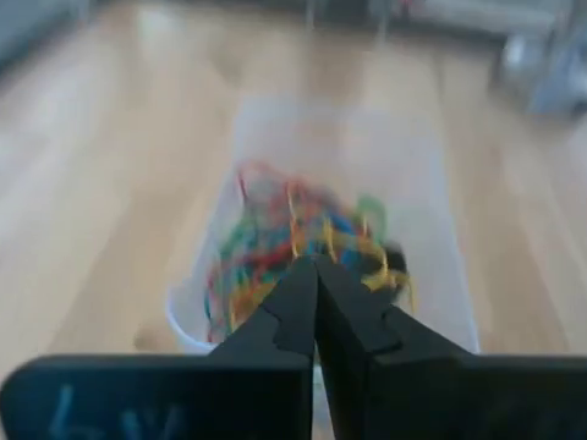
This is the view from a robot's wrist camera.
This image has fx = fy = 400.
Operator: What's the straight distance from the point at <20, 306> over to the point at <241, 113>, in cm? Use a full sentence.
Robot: The direct distance between the point at <20, 306> and the point at <241, 113> works out to 27.0 cm.
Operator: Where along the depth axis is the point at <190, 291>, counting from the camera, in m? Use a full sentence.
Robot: The z-distance from the camera to the point at <190, 291> is 0.260 m.
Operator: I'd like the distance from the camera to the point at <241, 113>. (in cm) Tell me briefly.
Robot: The depth of the point at <241, 113> is 41.4 cm.
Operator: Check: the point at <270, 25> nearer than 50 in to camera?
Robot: yep
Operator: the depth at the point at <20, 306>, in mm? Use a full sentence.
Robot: Relative to the camera, the point at <20, 306> sits at a depth of 233 mm.
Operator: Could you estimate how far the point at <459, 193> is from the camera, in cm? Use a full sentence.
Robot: Relative to the camera, the point at <459, 193> sits at a depth of 38.1 cm.
